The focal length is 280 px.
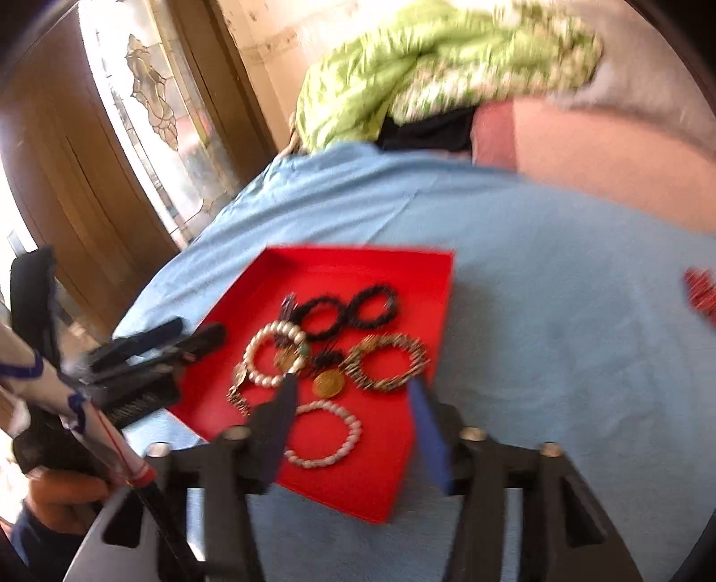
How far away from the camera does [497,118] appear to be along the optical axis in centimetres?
41.1

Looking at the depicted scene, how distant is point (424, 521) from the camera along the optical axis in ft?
0.42

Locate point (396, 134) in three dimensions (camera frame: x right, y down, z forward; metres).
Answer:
(0.107, -0.427, 0.570)

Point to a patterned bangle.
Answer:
(387,363)

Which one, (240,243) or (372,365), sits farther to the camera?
(240,243)

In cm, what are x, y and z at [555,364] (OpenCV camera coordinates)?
(16.4, 4.5, 17.5)

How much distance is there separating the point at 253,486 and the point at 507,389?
184 mm

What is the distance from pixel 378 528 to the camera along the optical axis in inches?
5.17

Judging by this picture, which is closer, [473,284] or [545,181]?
[473,284]

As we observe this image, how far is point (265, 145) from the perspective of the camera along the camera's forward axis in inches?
39.29

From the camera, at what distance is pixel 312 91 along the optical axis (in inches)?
23.17

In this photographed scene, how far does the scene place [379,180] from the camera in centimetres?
47.5

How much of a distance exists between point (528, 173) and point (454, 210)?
256mm

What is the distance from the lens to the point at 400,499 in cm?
14.3

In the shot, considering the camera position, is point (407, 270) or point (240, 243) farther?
point (240, 243)

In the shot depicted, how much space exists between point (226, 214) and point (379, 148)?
399 mm

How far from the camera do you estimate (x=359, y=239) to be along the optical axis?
364mm

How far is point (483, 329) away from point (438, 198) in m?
0.27
